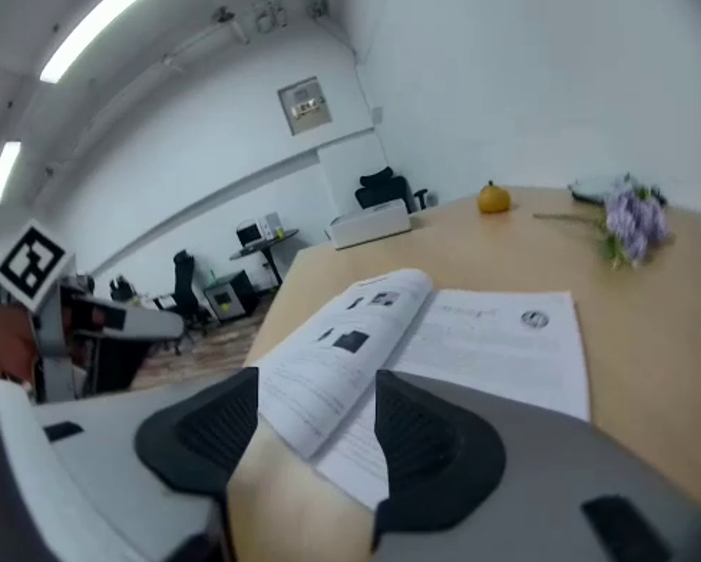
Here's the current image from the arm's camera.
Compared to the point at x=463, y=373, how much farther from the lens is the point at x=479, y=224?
Approx. 0.35 metres

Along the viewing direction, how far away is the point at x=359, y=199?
Approx. 2.14 metres

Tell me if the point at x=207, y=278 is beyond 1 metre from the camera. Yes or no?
Yes

